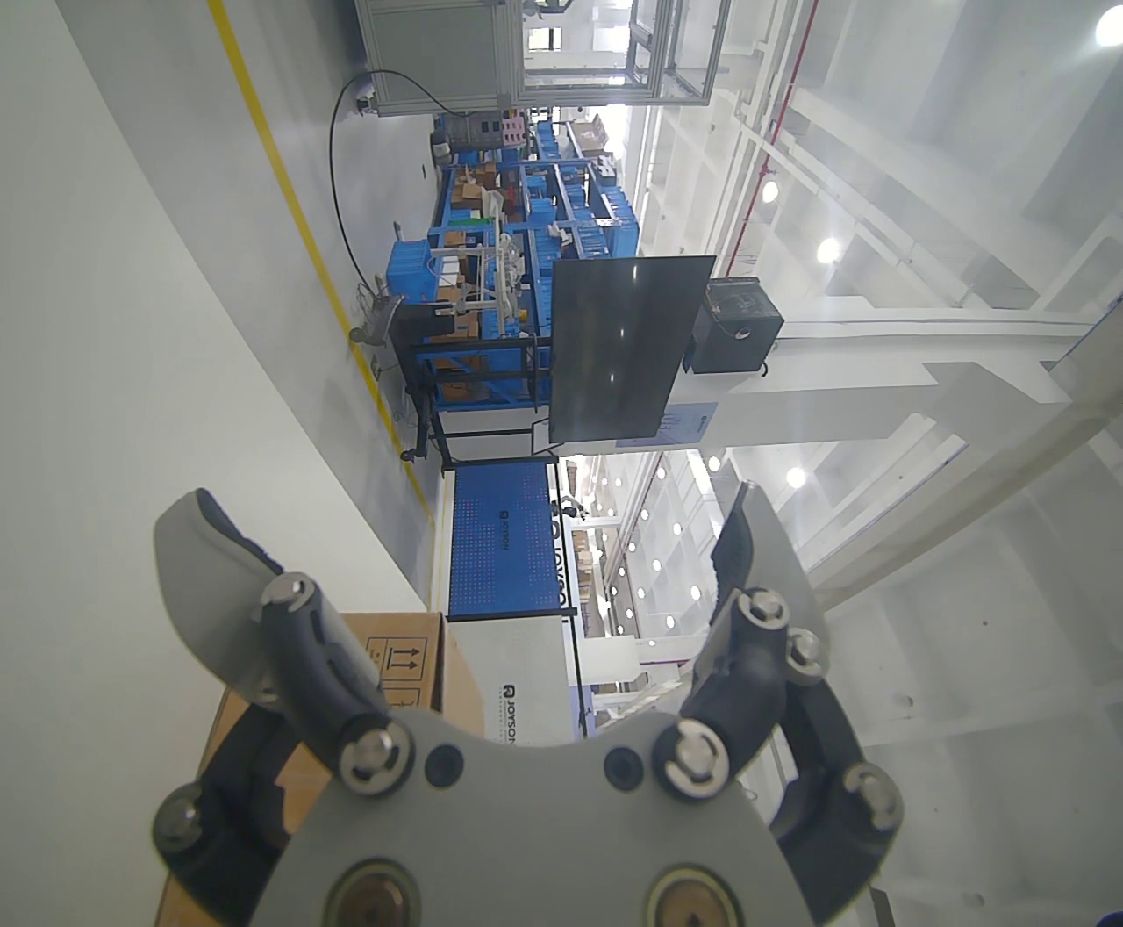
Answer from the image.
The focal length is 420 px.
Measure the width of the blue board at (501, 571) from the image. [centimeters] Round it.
about 85 cm
